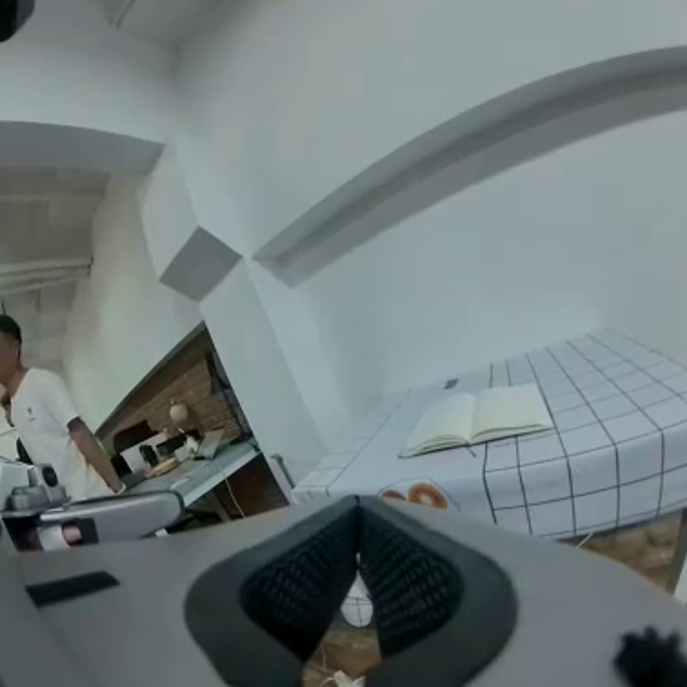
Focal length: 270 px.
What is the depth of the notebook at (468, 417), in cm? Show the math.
Actual size ≈ 26.9 cm
Opposite edges: (415, 428), (544, 403)
Size in pixels = √((544 - 415)² + (428 - 403)²) = 131 px
Depth = focal length × actual size / size in pixels = 270 × 26.9 / 131 = 55.4 cm
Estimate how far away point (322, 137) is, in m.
0.757
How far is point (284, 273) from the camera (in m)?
1.116
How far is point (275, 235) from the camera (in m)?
0.924
